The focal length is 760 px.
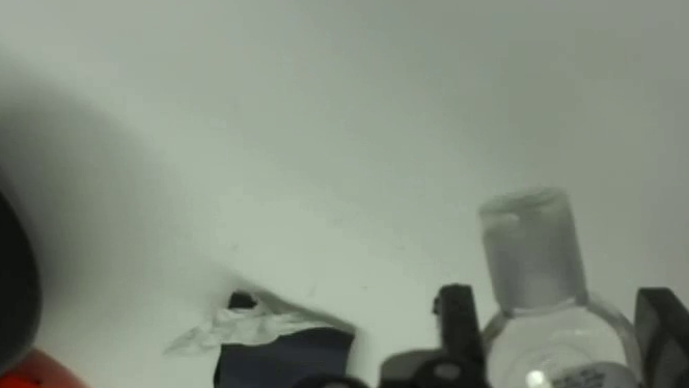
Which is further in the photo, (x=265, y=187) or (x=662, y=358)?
(x=265, y=187)

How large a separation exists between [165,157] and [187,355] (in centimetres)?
8.0

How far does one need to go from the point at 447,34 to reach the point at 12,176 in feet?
0.598

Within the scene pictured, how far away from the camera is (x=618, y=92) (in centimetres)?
26.4

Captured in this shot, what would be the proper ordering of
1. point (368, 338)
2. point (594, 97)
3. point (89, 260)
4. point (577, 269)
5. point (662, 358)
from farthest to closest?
point (89, 260), point (368, 338), point (594, 97), point (577, 269), point (662, 358)

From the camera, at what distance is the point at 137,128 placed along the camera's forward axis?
305 millimetres

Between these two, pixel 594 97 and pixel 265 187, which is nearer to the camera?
pixel 594 97

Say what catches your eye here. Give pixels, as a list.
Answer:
- clear bottle [575, 381]

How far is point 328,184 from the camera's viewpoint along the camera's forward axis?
291 millimetres

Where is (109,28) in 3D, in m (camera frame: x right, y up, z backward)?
(-0.089, 0.063, -0.303)

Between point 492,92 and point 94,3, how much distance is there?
0.154m

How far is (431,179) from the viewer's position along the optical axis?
282 mm

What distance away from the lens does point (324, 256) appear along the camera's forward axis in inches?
11.59

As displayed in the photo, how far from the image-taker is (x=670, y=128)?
0.262m

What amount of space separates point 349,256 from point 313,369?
4.6cm

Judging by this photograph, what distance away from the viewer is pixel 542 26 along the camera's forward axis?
26.8 centimetres

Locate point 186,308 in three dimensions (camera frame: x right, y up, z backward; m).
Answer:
(-0.063, -0.046, -0.310)

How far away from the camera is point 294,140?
292 mm
